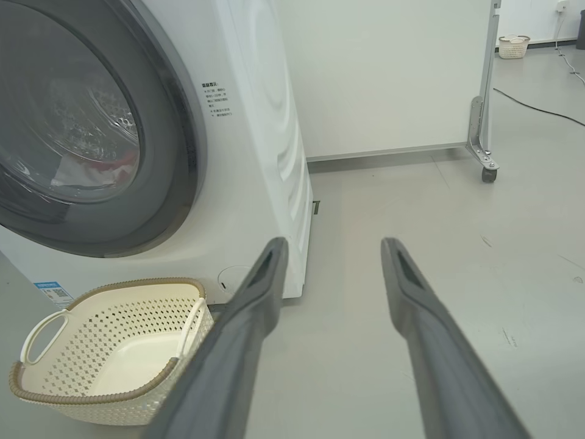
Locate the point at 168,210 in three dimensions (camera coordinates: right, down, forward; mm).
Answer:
(-188, -13, 483)

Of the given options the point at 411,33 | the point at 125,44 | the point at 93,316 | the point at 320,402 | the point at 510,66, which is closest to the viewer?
the point at 125,44

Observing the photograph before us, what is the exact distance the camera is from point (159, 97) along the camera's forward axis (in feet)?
1.318

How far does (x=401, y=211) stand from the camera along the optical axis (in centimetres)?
90.8

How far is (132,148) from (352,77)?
0.698 metres

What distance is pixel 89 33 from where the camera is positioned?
40.0 centimetres

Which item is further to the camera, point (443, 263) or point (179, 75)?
point (443, 263)

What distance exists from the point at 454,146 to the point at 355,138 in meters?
0.365

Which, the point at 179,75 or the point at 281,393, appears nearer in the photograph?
the point at 179,75

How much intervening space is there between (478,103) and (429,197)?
357mm

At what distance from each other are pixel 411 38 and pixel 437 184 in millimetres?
447

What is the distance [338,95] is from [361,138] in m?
0.164

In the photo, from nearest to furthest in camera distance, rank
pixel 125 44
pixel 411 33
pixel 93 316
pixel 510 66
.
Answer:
pixel 125 44 → pixel 93 316 → pixel 411 33 → pixel 510 66

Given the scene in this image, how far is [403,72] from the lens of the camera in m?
0.933

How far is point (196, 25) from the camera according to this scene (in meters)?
0.383

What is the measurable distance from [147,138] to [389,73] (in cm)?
77.8

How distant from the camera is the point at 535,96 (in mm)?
1557

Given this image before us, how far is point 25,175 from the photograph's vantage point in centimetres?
55.0

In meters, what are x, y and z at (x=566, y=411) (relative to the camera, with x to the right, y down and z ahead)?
(0.414, 0.290, 0.384)

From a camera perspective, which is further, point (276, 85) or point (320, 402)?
point (276, 85)

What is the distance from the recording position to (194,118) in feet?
1.381

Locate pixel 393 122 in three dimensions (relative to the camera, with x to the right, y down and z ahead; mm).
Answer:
(346, -329, 1025)

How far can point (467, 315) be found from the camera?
561 millimetres
